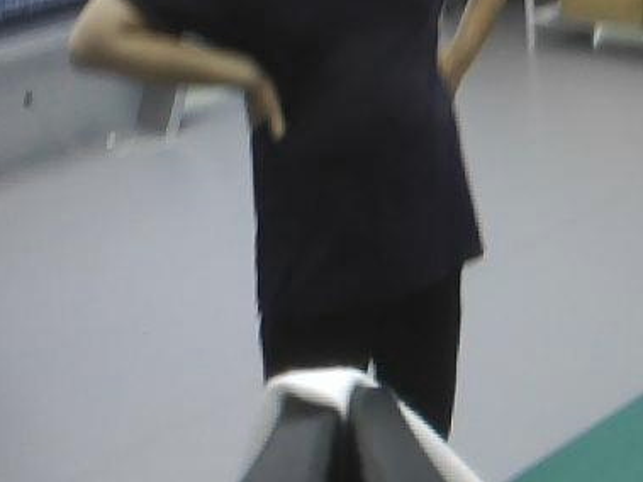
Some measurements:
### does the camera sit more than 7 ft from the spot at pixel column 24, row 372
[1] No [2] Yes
[2]

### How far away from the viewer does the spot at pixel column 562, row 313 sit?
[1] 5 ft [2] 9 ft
[2]

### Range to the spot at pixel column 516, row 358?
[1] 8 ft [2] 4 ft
[1]

